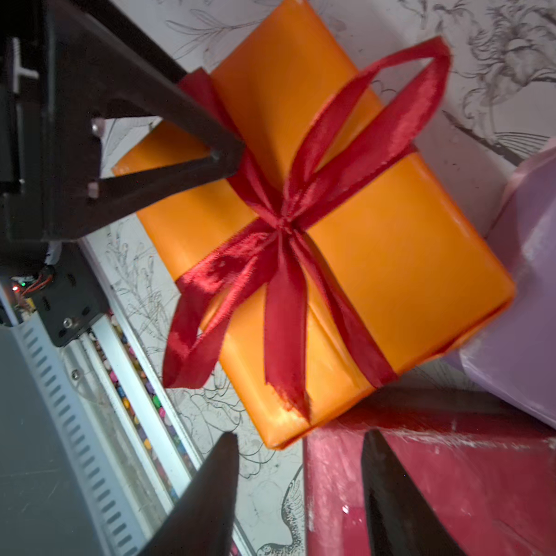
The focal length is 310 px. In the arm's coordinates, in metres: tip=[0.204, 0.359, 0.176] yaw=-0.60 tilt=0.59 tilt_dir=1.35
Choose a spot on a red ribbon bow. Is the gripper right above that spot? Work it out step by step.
Red ribbon bow: pixel (283, 225)
Going straight down, the gripper lands at: (329, 395)
Gap right in the image ≈ -0.020 m
Gap up in the image ≈ 0.076 m
Image right, in the arm's axes = (cos(yaw), sin(yaw)) = (cos(-0.60), sin(-0.60)) = (0.825, -0.565)
Image up, in the arm's axes = (-sin(yaw), cos(yaw)) = (0.565, 0.825)
Move = gap right × image right + gap up × image up = -0.020 × (0.825, -0.565) + 0.076 × (0.565, 0.825) = (0.026, 0.074) m
Goal = tip + move = (0.204, 0.359) + (0.026, 0.074) = (0.230, 0.433) m
Distance to move = √(0.026² + 0.074²) = 0.078 m
Lined up (within 0.02 m)? 0.078 ≥ 0.02, so no
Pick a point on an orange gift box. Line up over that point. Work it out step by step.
Orange gift box: pixel (391, 249)
Going straight down, the gripper lands at: (329, 395)
Gap right in the image ≈ 0.030 m
Gap up in the image ≈ 0.064 m
Image right, in the arm's axes = (cos(yaw), sin(yaw)) = (cos(-0.60), sin(-0.60)) = (0.825, -0.565)
Image up, in the arm's axes = (-sin(yaw), cos(yaw)) = (0.565, 0.825)
Move = gap right × image right + gap up × image up = 0.030 × (0.825, -0.565) + 0.064 × (0.565, 0.825) = (0.061, 0.036) m
Goal = tip + move = (0.204, 0.359) + (0.061, 0.036) = (0.265, 0.395) m
Distance to move = √(0.061² + 0.036²) = 0.071 m
Lined up before the move (within 0.02 m)? 0.071 ≥ 0.02, so no
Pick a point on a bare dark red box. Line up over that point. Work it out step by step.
Bare dark red box: pixel (464, 481)
Going straight down, the gripper lands at: (329, 395)
Gap right in the image ≈ 0.066 m
Gap up in the image ≈ -0.047 m
Image right, in the arm's axes = (cos(yaw), sin(yaw)) = (cos(-0.60), sin(-0.60)) = (0.825, -0.565)
Image up, in the arm's axes = (-sin(yaw), cos(yaw)) = (0.565, 0.825)
Move = gap right × image right + gap up × image up = 0.066 × (0.825, -0.565) + (-0.047) × (0.565, 0.825) = (0.028, -0.076) m
Goal = tip + move = (0.204, 0.359) + (0.028, -0.076) = (0.232, 0.283) m
Distance to move = √(0.028² + (-0.076)²) = 0.081 m
Lined up before the move (within 0.02 m)? 0.081 ≥ 0.02, so no
